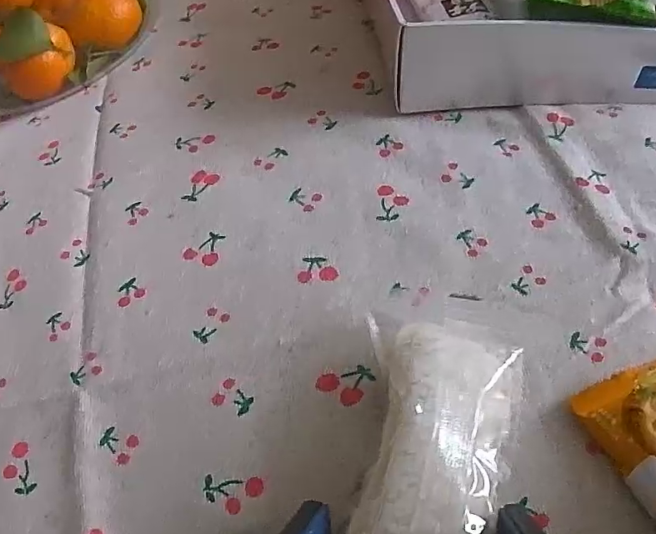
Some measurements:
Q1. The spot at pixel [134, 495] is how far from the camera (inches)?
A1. I'd say 6.5 inches.

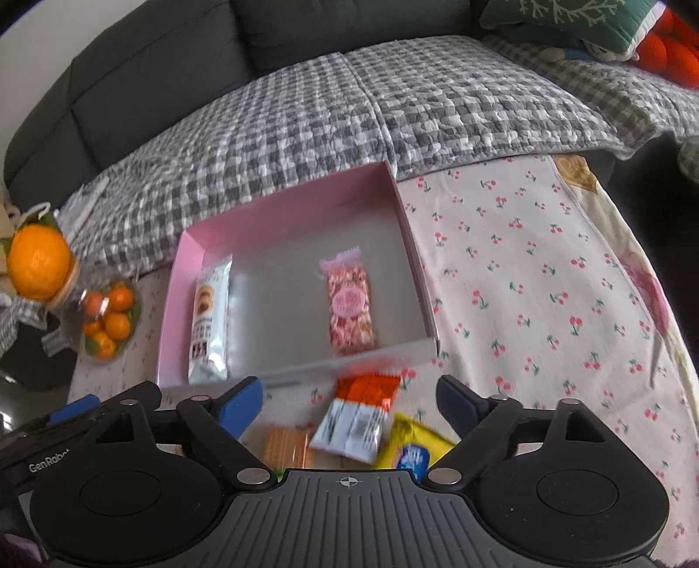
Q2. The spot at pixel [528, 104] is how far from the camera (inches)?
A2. I'd say 12.3 inches.

